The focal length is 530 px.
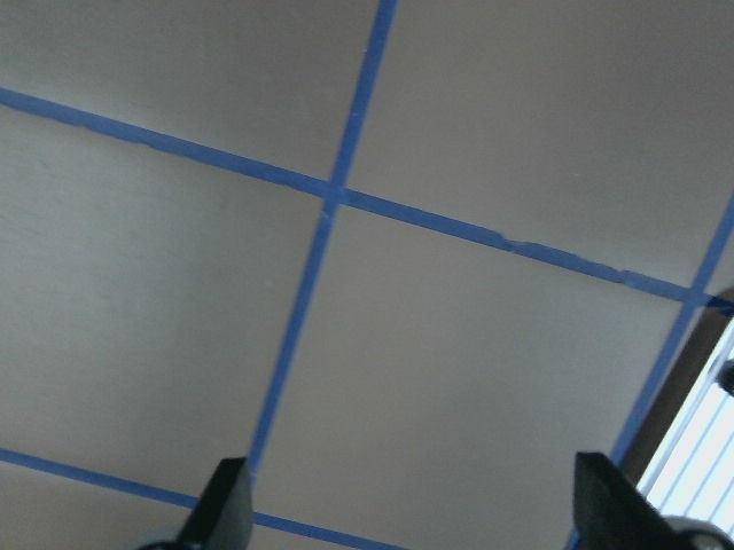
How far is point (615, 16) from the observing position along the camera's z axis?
29.5 cm

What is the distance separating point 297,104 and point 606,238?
20.3cm

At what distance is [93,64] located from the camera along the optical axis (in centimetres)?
30.3

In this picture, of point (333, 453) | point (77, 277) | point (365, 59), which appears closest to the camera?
point (365, 59)

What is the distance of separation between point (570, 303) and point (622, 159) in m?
0.092

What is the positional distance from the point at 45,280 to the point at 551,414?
1.118ft

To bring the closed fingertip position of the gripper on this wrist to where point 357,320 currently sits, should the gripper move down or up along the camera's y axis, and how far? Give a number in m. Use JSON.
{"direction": "up", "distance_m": 0.029}

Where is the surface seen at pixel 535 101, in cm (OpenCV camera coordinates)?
(9.5, -10.0, 30.7)

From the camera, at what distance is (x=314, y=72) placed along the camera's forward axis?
0.304m

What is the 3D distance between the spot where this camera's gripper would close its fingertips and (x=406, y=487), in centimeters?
23.5

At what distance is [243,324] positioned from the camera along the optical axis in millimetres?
344

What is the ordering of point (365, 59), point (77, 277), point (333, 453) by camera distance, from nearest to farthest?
point (365, 59), point (77, 277), point (333, 453)

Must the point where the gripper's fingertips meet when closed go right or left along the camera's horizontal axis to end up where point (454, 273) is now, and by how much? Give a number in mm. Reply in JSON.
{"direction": "right", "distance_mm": 42}

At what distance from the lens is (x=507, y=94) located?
307 mm

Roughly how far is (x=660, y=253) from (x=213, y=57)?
29.2 cm

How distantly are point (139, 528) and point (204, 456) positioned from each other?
0.263ft

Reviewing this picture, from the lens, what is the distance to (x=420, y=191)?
1.055ft

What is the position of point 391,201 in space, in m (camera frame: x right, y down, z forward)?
(0.013, -0.045, 0.322)

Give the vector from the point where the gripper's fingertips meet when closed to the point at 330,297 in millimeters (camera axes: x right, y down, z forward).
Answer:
(-36, -43, 179)

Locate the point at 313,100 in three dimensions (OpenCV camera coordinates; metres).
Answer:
(-0.032, -0.101, 0.308)

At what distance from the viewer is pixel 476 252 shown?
13.03 inches

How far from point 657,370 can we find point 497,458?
0.400 ft

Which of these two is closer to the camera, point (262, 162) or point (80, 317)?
point (262, 162)

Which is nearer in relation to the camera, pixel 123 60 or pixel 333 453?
pixel 123 60

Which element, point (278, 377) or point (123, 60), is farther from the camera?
point (278, 377)

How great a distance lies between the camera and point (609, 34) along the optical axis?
0.977 ft

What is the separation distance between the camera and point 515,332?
34.5 centimetres
